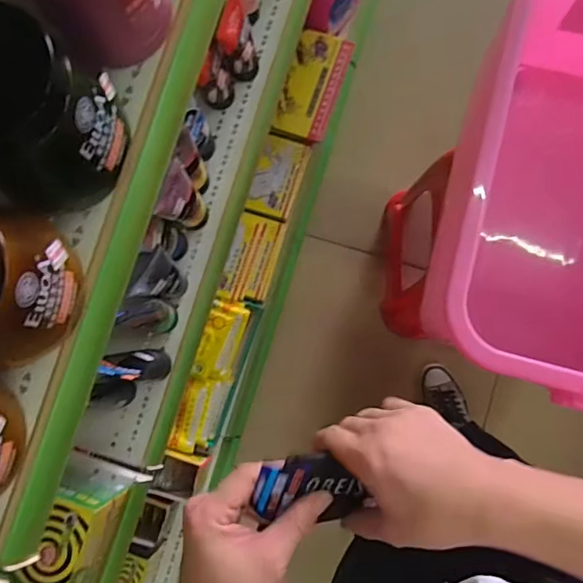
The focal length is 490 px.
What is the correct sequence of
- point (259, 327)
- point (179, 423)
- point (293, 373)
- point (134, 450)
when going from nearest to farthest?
1. point (134, 450)
2. point (179, 423)
3. point (259, 327)
4. point (293, 373)

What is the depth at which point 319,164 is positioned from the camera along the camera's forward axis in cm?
109.0

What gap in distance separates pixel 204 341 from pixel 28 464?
1.925 ft

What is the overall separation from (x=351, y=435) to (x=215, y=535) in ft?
0.353

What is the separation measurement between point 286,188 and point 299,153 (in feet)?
0.259

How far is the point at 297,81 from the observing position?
3.444 ft

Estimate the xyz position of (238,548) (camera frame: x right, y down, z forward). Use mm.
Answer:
(-34, 164, 307)

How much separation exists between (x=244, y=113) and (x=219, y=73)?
75 millimetres

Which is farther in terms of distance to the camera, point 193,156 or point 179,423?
point 179,423

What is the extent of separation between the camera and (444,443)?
30.7 centimetres

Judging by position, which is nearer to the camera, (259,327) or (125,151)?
(125,151)

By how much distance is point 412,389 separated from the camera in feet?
3.720

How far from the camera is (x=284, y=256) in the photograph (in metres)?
1.072

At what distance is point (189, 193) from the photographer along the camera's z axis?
2.136ft

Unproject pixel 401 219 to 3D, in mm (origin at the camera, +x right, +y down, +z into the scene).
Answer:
(246, -161, 1084)

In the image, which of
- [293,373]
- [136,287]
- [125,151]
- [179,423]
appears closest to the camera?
[125,151]

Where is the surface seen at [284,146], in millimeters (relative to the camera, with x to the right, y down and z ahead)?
(-14, -307, 1046)

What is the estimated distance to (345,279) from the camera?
3.824 ft

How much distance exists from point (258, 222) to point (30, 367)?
2.225ft

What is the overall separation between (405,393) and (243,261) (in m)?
0.493

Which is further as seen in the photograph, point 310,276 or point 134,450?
point 310,276

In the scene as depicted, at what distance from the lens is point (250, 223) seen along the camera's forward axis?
102.8 cm

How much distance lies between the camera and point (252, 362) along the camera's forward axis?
1.059 metres
